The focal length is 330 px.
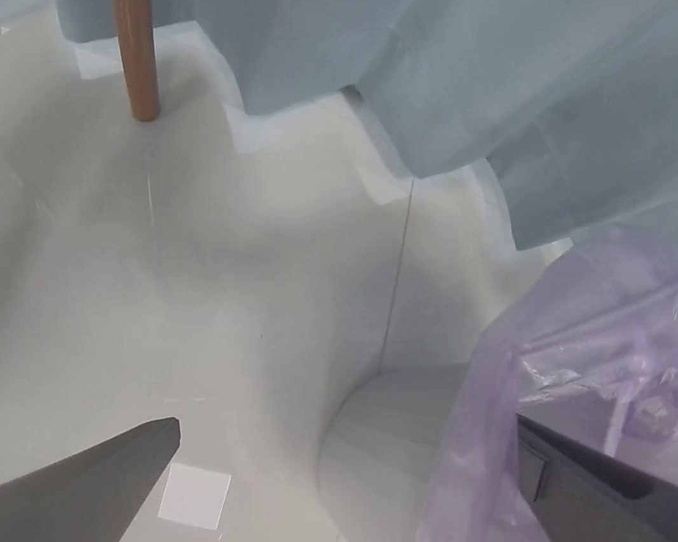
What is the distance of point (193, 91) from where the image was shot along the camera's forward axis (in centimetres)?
31.3

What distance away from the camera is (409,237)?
0.383m

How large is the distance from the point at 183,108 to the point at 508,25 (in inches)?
12.44

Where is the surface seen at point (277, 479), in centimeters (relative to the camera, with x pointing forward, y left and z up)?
(26.0, 5.3, -18.5)

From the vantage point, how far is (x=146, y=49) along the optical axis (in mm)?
205

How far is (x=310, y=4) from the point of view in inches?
7.43

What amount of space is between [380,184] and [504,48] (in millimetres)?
205

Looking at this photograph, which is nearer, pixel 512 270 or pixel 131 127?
pixel 131 127

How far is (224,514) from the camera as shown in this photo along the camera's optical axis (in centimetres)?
23.4

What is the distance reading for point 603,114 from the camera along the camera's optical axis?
286mm

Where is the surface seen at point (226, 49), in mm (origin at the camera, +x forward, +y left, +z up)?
(279, 112, 223)

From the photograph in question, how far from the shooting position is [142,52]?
0.204m

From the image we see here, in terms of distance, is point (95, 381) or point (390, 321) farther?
point (390, 321)

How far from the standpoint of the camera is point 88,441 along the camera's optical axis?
20.4cm

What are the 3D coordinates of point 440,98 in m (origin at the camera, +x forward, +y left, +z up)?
(0.285, -0.099, 0.164)

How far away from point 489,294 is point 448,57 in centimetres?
29.4

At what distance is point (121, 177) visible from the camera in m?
0.262

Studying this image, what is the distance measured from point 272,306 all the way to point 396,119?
0.239 metres

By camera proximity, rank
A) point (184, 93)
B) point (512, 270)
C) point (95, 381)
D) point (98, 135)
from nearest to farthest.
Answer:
point (95, 381) < point (98, 135) < point (184, 93) < point (512, 270)

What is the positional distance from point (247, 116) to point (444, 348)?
0.341 meters

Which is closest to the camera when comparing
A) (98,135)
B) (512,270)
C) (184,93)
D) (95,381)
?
(95,381)

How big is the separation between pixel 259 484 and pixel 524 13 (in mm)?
437

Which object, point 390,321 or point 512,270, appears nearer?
point 390,321
